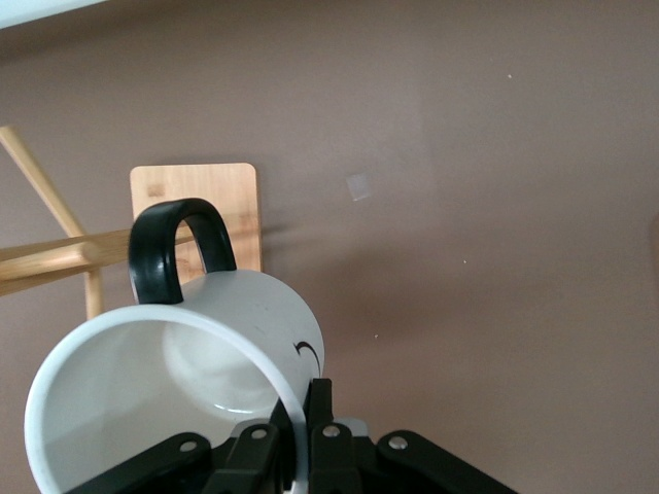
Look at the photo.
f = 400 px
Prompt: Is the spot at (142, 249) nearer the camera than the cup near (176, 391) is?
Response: yes

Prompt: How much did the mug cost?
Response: The photo doesn't show what the mug cost, so I can't tell.

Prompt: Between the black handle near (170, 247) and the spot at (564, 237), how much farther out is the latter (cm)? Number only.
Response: 36.1

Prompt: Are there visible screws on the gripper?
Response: Yes, several silver ones.

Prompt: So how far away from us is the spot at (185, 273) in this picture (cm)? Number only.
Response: 51.6

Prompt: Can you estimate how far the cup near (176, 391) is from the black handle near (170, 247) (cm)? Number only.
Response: 9.0

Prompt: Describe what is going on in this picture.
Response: A black gripper is holding a white mug with a black handle by its wall, with the mug's open end facing the camera. Behind it, a light wooden stand with pegs and a flat square base is seen against a plain brownish surface.

